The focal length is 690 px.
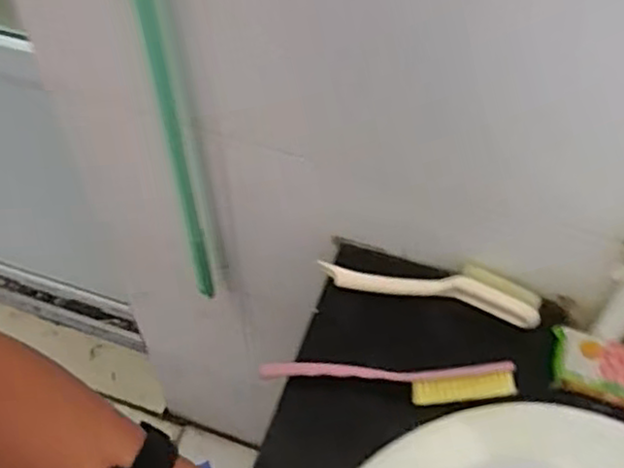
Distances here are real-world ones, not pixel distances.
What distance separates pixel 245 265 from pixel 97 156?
66.0 cm

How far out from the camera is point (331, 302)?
27.82 inches

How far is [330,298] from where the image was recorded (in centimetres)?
70.8

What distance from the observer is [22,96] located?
1298mm

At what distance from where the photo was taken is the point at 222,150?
2.484 feet

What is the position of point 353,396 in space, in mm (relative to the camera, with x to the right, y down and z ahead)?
(39, 152, 650)

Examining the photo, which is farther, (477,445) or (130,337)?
(130,337)

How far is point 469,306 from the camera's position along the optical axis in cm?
68.6

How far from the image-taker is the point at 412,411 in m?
0.629

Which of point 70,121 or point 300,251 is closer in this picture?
point 300,251

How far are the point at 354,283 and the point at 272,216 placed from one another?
0.486ft

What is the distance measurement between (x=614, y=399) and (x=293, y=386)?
28.8 cm

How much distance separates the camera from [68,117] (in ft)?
4.390

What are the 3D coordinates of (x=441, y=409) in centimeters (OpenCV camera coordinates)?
(11.5, 15.6, 62.4)

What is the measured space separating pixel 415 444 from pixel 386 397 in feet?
0.166

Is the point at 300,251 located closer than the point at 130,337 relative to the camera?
Yes

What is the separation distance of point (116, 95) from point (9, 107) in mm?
212

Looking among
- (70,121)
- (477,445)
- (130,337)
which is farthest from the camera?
(130,337)

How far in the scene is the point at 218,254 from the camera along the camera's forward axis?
868mm

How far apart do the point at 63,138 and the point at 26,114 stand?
0.082 m

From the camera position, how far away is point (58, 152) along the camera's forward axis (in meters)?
1.384

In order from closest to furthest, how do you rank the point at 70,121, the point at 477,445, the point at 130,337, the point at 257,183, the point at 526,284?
the point at 477,445 < the point at 526,284 < the point at 257,183 < the point at 70,121 < the point at 130,337

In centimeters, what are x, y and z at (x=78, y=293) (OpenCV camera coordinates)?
(-50.1, 12.8, 147.0)
